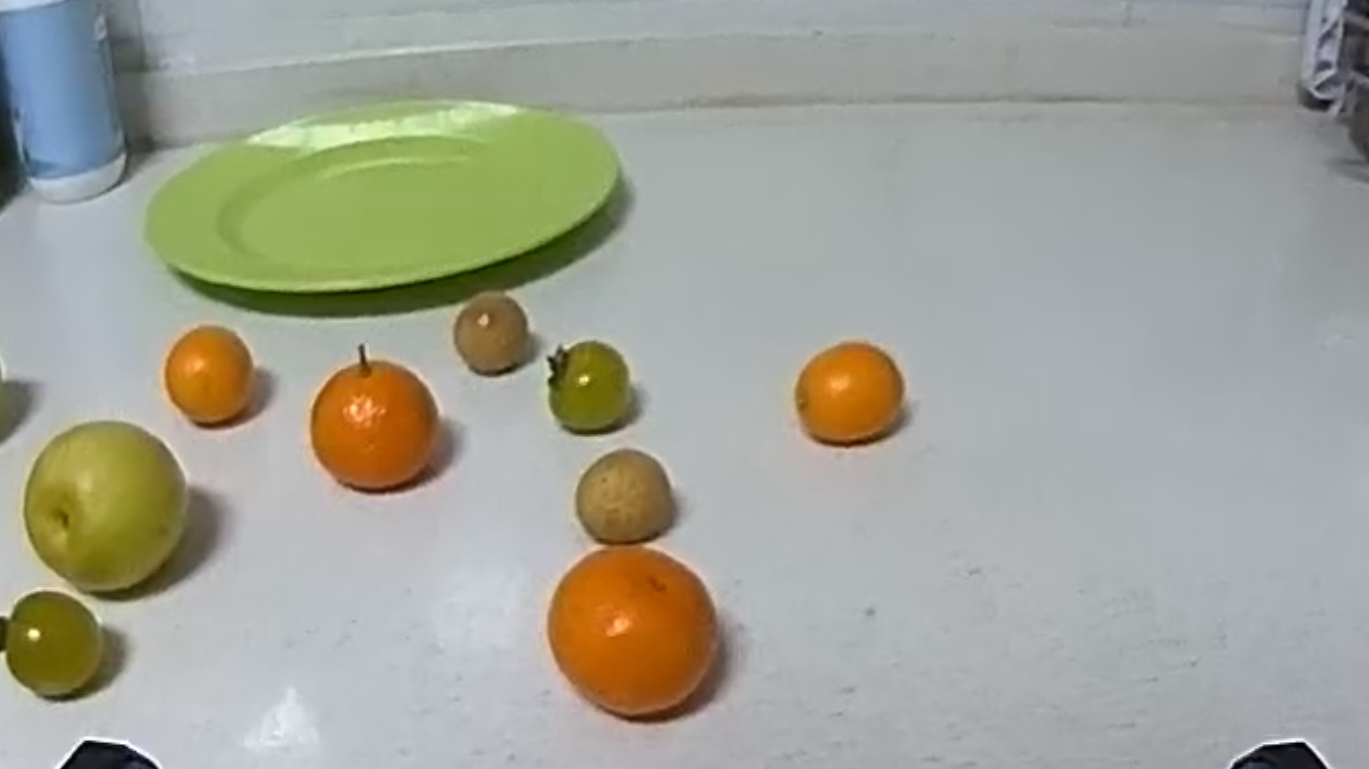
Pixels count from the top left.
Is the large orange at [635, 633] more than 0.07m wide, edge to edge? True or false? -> False.
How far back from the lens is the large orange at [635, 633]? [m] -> 0.292m.
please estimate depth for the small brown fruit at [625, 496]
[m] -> 0.357m.
